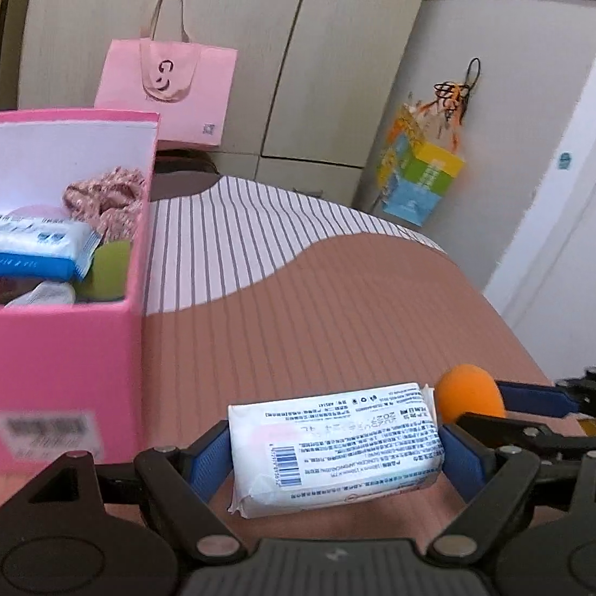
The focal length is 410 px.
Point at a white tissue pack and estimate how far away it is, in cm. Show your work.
Position in the image: (335, 450)
Edge pixels: (232, 463), (438, 436)
Size in pixels = √((438 - 232)² + (463 - 436)²) = 208 px
Actual size ≈ 7.4 cm
Distance = focal length · actual size / size in pixels = 410 · 7.4 / 208 = 14.6 cm
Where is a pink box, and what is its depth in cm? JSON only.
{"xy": [21, 380], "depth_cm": 11.4}
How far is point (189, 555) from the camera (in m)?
0.056
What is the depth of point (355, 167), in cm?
120.1
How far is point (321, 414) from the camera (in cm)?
14.4
